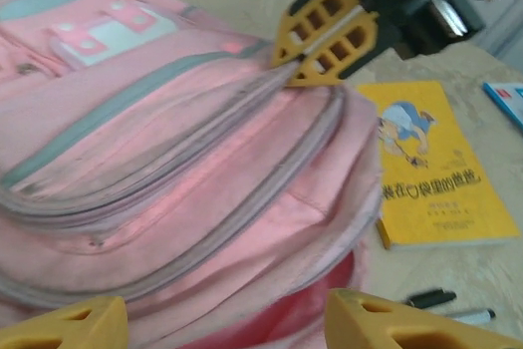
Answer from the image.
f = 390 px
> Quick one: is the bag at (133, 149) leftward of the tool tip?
yes
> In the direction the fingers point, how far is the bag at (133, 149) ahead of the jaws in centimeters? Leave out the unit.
10.5
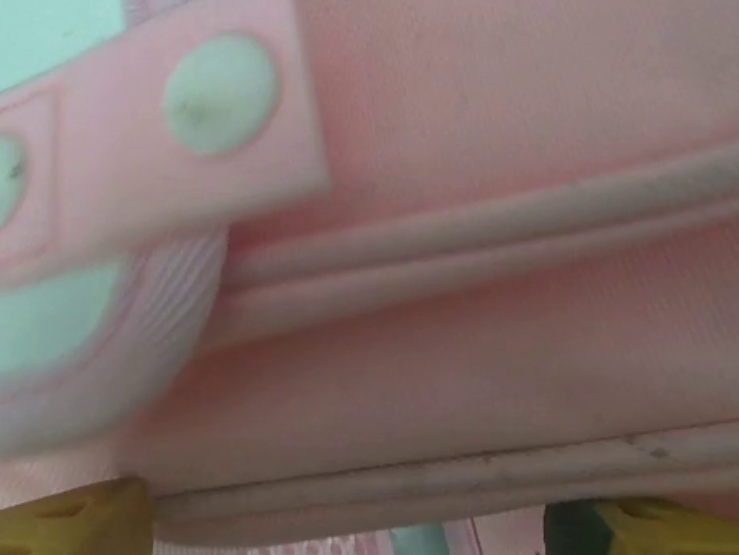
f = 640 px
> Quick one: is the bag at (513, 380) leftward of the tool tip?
no
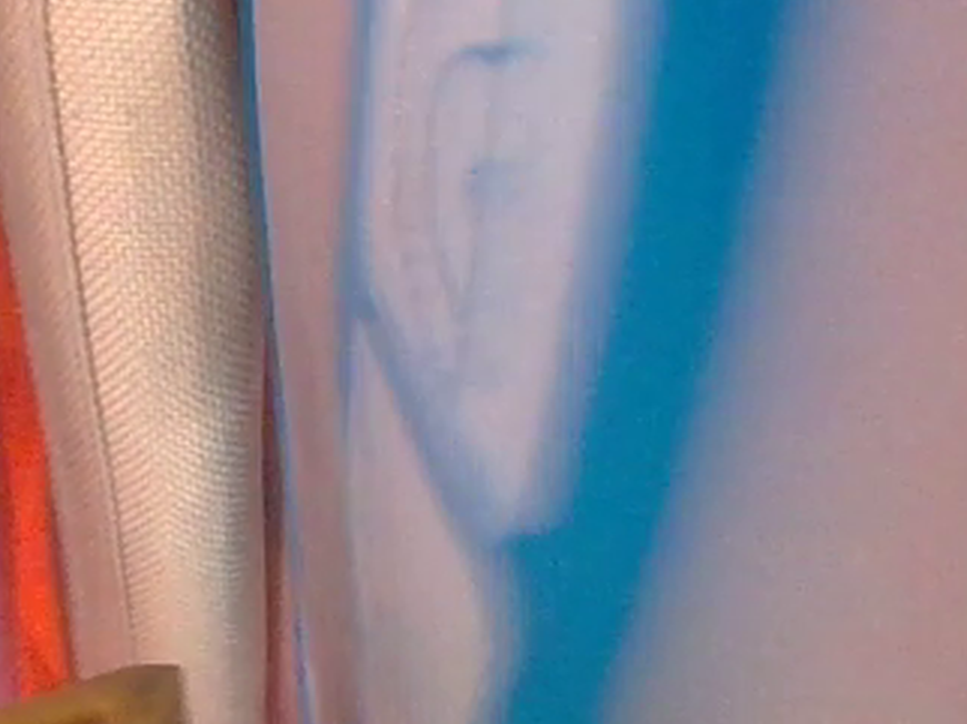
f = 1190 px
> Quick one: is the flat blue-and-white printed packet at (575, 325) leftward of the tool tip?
no
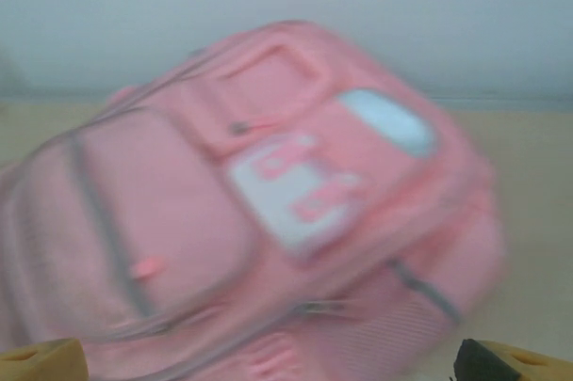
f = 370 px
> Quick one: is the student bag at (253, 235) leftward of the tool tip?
yes
